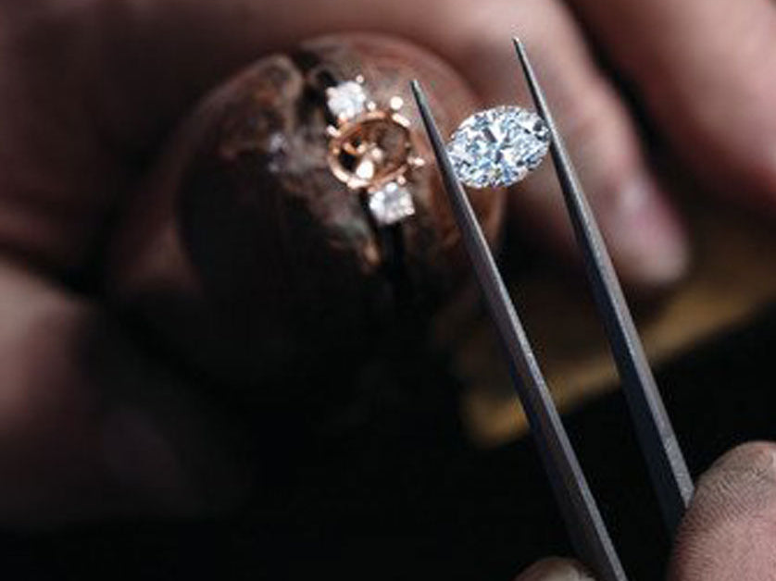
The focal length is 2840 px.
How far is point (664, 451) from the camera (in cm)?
26.1
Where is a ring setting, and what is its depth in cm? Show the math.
Position in the image: (371, 149)
Edge pixels: (344, 80), (400, 221)
Apparent size = √((400 - 344)² + (221 - 80)²) = 152 px
Physical size ≈ 1.6 cm
Depth = focal length · physical size / apparent size = 2840 · 1.6 / 152 = 29.9 cm
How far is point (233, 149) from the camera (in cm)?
30.7
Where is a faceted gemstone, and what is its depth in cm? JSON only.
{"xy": [498, 146], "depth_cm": 26.3}
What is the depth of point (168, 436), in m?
0.38
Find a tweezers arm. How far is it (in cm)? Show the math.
Position in the image: (620, 332)
Edge pixels: (517, 39), (677, 529)
Apparent size = √((677 - 517)² + (529 - 39)²) = 515 px
Physical size ≈ 4.6 cm
Depth = focal length · physical size / apparent size = 2840 · 4.6 / 515 = 25.4 cm
